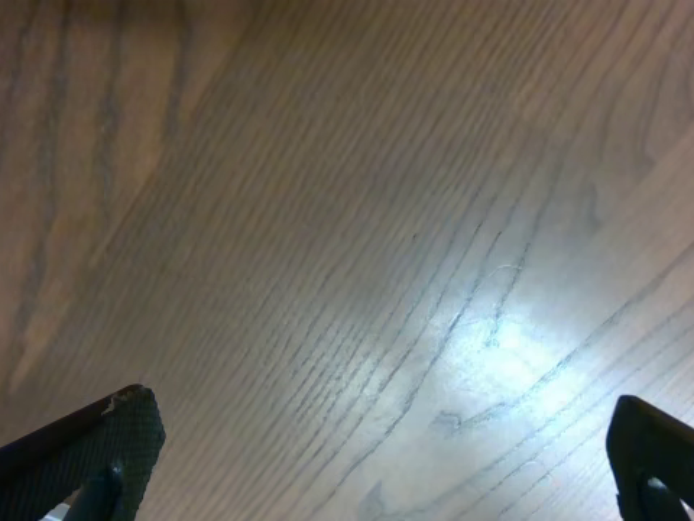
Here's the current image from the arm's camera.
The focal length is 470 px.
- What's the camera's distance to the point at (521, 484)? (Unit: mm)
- 260 millimetres.
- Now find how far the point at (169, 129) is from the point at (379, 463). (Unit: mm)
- 193 millimetres.
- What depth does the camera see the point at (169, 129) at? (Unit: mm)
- 194 millimetres.
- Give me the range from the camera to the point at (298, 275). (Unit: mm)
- 215 millimetres.
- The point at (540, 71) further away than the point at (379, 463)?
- No.
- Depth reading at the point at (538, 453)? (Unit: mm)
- 253 millimetres.
